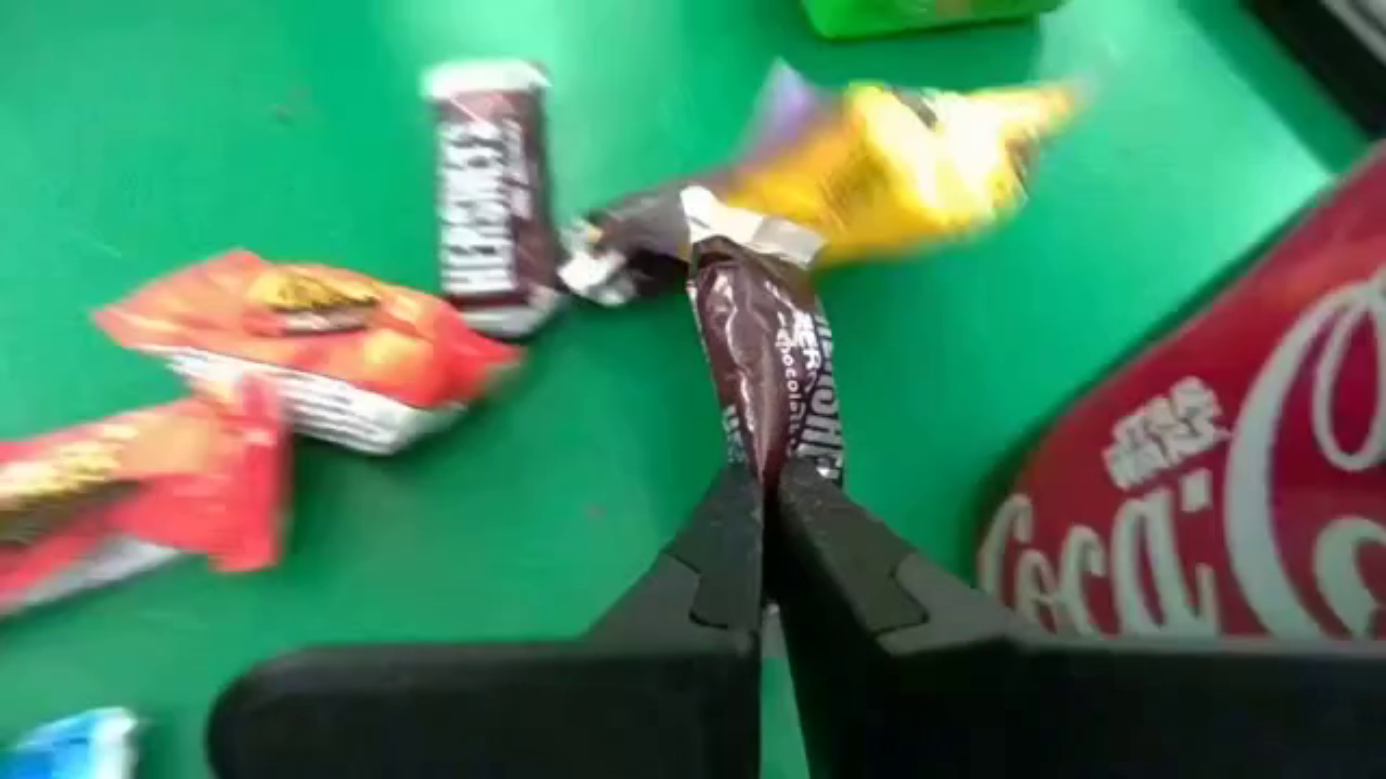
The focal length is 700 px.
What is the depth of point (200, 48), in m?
0.196
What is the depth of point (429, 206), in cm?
17.8
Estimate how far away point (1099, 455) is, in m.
0.104
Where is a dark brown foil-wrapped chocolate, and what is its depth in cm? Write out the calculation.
Position in the image: (499, 239)
Opposite edges: (438, 203), (548, 195)
Size in pixels = √((548 - 438)² + (203 - 195)²) = 110 px
Real size ≈ 2.6 cm
Distance from the camera = focal length × real size / size in pixels = 700 × 2.6 / 110 = 16.5 cm
